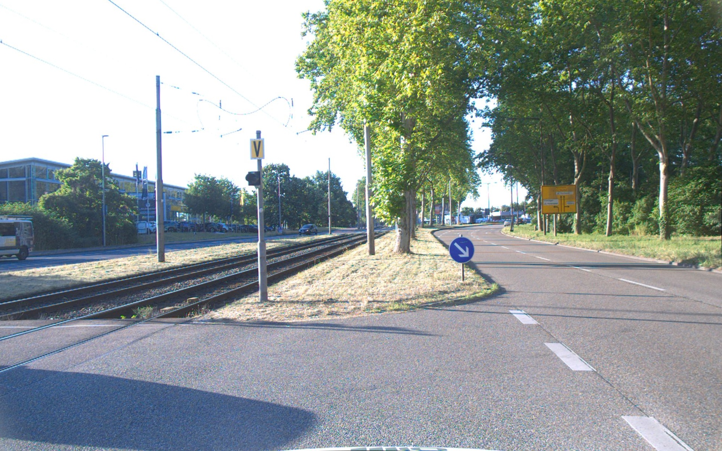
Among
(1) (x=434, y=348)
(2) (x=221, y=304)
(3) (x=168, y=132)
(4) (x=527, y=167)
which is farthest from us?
(4) (x=527, y=167)

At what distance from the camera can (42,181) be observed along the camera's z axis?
75.4 m

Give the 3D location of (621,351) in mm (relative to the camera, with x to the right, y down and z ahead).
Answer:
(3006, 1456, 7176)

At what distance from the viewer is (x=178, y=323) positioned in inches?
388

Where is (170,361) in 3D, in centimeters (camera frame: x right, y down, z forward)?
(-224, 152, 694)

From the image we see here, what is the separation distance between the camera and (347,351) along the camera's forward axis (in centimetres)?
730

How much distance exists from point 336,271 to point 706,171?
35.2 m

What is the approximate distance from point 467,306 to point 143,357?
591cm

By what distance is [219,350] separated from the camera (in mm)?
7525

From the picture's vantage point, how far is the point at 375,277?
54.6 ft

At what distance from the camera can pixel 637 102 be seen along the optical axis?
32.7 meters

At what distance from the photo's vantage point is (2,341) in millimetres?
8605

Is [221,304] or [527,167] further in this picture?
[527,167]

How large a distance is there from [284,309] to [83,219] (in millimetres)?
53171

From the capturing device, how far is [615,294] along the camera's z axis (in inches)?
506

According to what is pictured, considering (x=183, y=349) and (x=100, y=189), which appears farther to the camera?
(x=100, y=189)

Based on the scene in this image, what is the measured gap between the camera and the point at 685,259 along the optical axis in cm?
2178

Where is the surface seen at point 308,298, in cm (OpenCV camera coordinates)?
(-116, 145, 1202)

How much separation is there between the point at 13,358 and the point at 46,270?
60.3ft

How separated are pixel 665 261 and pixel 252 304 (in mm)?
17738

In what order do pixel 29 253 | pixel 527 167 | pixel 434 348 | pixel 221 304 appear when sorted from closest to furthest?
pixel 434 348, pixel 221 304, pixel 29 253, pixel 527 167

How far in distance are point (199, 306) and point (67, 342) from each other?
4.45 meters
